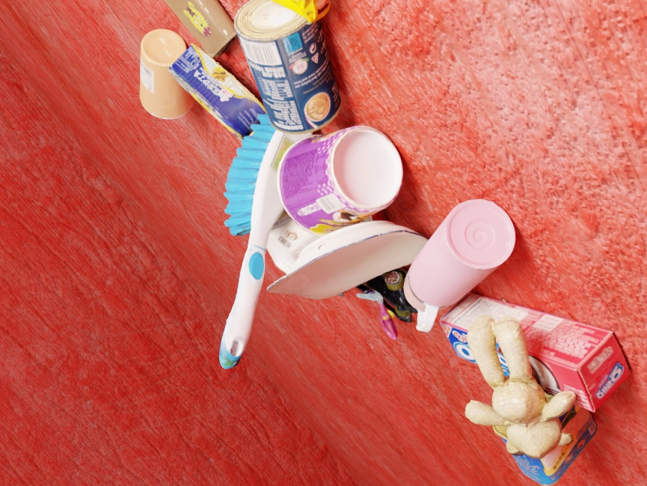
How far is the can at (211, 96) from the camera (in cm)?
86.0
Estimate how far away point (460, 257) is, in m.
0.653
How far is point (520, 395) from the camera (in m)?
0.602
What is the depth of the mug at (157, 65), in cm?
97.0
